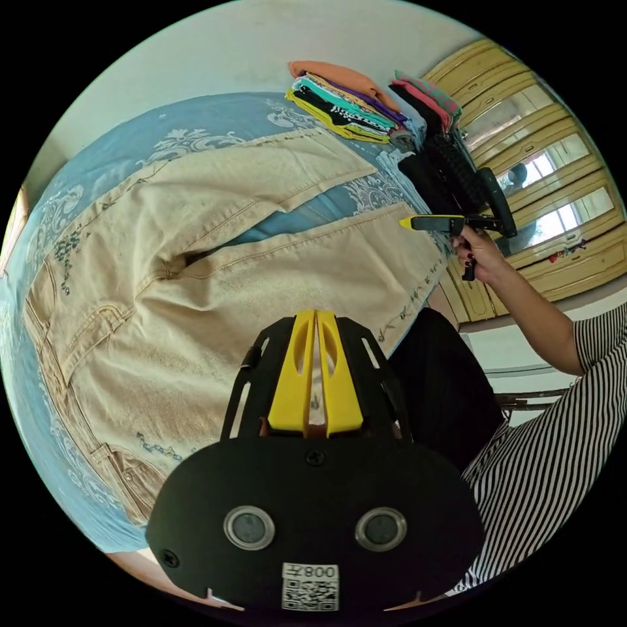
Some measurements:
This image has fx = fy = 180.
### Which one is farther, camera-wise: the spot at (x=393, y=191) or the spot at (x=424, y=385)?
spot at (x=393, y=191)

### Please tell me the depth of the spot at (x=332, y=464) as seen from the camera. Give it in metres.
0.045

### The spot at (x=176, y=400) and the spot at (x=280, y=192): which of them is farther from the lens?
spot at (x=280, y=192)

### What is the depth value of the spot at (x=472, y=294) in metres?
1.606

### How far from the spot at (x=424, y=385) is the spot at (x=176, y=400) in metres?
0.513

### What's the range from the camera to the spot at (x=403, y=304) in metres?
0.427

